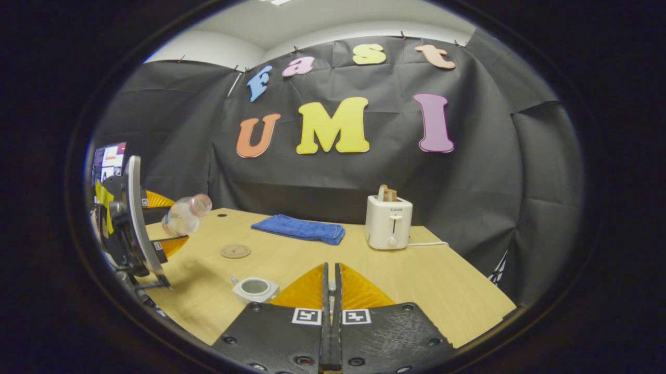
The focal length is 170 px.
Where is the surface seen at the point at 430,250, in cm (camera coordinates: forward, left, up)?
(42.6, -29.6, -20.9)

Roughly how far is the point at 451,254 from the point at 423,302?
0.840 feet

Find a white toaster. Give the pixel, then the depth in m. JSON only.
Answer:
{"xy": [389, 223], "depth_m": 0.452}

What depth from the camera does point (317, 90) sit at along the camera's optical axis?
2.493ft

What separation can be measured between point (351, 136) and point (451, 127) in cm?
45.0

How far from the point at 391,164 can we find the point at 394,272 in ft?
1.549

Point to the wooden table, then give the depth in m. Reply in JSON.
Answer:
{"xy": [442, 280], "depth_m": 0.259}

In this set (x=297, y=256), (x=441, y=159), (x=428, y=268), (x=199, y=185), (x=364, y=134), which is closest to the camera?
(x=428, y=268)

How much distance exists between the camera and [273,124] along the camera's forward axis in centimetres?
85.4

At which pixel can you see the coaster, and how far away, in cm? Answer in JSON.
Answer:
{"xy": [235, 251], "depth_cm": 38.9}

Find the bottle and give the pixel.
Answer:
(184, 215)

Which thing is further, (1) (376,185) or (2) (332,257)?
(1) (376,185)

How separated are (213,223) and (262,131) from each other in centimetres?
65.3

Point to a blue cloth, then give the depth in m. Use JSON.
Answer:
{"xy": [297, 228], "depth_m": 0.607}

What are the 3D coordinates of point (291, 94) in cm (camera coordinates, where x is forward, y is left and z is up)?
(82.6, 26.8, 67.5)

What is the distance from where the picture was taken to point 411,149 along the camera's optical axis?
1.971ft

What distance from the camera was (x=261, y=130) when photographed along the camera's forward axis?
0.880 metres

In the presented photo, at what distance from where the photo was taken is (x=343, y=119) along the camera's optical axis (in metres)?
0.714

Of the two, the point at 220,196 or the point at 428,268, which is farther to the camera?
the point at 220,196

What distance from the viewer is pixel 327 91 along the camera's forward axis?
0.740 m

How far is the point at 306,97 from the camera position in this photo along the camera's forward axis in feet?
2.582

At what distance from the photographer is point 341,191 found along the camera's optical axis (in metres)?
0.725
